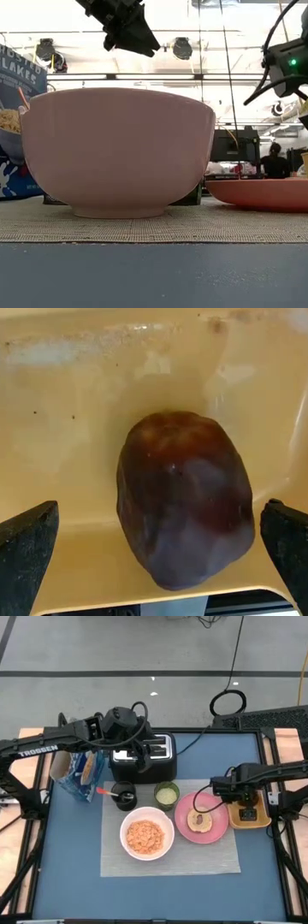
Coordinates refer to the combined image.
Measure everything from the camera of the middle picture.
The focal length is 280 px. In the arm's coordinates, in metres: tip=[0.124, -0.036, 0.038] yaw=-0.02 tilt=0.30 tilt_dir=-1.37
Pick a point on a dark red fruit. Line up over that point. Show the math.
Dark red fruit: pixel (185, 509)
Going straight down, the gripper lands at: (156, 510)
Offset right in the image ≈ 0.008 m
Offset up in the image ≈ 0.010 m
Image right, in the arm's axes = (cos(yaw), sin(yaw)) = (cos(-0.02), sin(-0.02)) = (1.000, -0.020)
Image up, in the arm's axes = (-sin(yaw), cos(yaw)) = (0.020, 1.000)
Move = offset right × image right + offset up × image up = 0.008 × (1.000, -0.020) + 0.010 × (0.020, 1.000) = (0.008, 0.010) m
Goal = tip + move = (0.124, -0.036) + (0.008, 0.010) = (0.132, -0.026) m
Length of the move = √(0.008² + 0.010²) = 0.013 m
Lined up before moving (within 0.02 m)? 0.013 < 0.02, so yes
